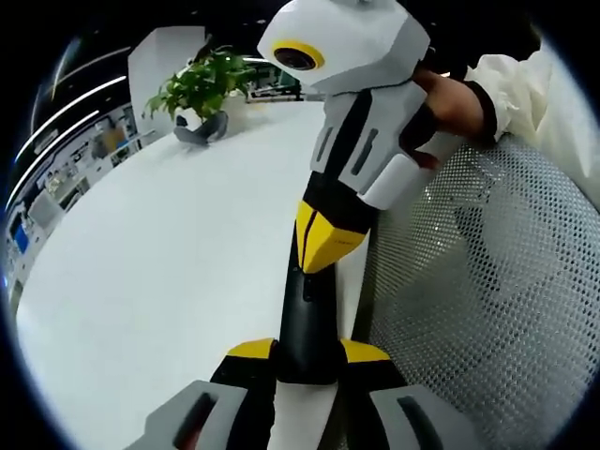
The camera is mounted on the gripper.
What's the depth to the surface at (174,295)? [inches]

Approximately 5.7 in.

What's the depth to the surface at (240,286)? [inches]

Approximately 6.2 in.

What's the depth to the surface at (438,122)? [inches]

Approximately 3.1 in.

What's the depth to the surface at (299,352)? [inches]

Approximately 3.8 in.

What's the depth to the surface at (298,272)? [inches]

Approximately 5.4 in.

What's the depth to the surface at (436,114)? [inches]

Approximately 3.0 in.

